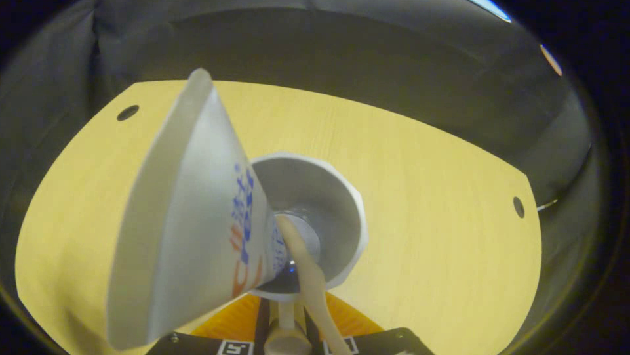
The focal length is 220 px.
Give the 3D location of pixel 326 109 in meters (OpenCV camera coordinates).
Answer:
(0.024, -0.139, 0.362)

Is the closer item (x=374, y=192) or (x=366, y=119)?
(x=374, y=192)

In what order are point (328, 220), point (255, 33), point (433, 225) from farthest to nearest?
point (255, 33), point (433, 225), point (328, 220)

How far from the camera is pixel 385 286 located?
0.192m

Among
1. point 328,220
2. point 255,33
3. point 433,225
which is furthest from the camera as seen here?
point 255,33

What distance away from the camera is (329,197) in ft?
0.448

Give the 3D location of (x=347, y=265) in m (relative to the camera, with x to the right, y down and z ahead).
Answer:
(0.018, 0.051, 0.101)

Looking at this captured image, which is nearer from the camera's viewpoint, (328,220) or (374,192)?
(328,220)

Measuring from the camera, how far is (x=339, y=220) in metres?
0.135

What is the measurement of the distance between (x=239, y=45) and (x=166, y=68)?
225mm

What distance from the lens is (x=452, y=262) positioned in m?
0.215

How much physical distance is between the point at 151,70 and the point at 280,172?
0.562 meters

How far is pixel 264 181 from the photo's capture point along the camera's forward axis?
0.139m

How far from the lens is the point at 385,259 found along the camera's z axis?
0.212m

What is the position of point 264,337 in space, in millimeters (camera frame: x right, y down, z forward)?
(-19, 78, 64)

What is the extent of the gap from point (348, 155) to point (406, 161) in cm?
9.8

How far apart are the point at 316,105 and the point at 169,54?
1.287 feet

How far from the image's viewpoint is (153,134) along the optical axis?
271 millimetres

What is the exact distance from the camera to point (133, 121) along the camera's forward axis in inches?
11.27

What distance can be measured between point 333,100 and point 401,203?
25.1cm

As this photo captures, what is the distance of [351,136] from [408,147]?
101mm

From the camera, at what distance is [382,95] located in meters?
0.369

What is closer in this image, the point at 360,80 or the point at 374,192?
the point at 374,192
